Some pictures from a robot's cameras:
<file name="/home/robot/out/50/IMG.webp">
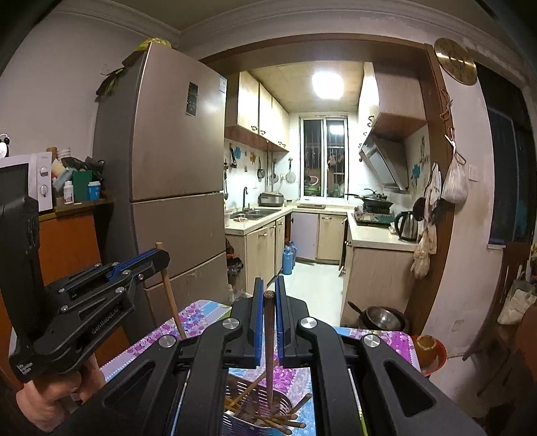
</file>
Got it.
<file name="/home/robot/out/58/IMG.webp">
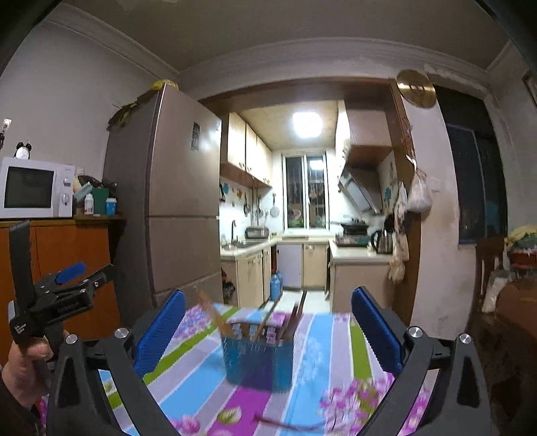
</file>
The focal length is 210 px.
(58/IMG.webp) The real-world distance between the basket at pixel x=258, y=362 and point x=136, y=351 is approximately 34.1 cm.
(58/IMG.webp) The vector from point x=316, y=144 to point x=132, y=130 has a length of 294.3 cm.
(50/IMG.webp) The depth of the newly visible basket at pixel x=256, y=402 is 23.9 cm.
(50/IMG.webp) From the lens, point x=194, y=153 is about 88.8 cm away.
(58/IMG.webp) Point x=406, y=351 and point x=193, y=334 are 65.0 cm apart.
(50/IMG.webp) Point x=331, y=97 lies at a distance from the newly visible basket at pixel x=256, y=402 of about 298.6 cm.
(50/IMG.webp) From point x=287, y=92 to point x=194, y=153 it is 201.6 cm.
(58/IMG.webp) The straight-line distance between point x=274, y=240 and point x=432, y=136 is 245.2 cm.
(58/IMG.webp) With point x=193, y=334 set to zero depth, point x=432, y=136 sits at 48.9 cm.
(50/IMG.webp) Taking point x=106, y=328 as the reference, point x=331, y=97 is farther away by 227.4 cm.
